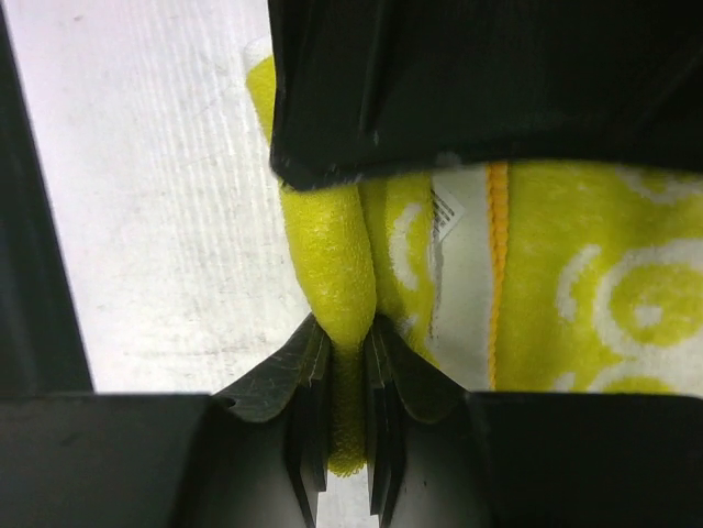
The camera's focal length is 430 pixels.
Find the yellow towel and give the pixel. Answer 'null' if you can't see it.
<582, 286>
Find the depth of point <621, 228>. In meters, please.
0.126
